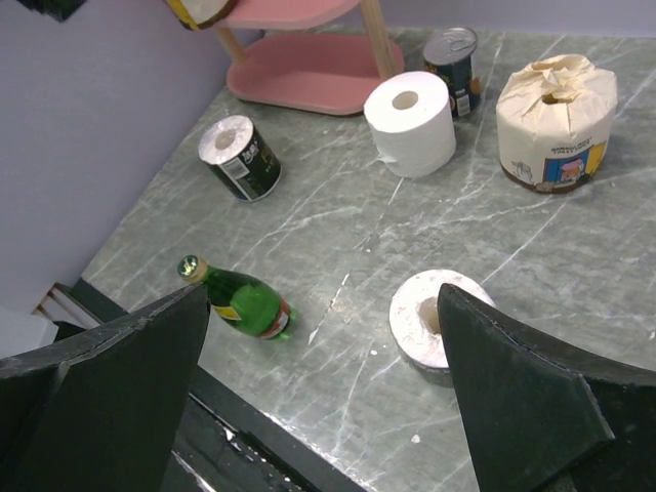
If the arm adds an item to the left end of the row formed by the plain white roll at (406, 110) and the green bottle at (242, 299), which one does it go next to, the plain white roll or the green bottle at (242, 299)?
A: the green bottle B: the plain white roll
A
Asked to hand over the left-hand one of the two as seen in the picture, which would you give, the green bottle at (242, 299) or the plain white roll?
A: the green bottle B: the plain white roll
A
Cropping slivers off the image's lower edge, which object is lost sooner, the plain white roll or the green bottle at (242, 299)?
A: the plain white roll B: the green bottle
B
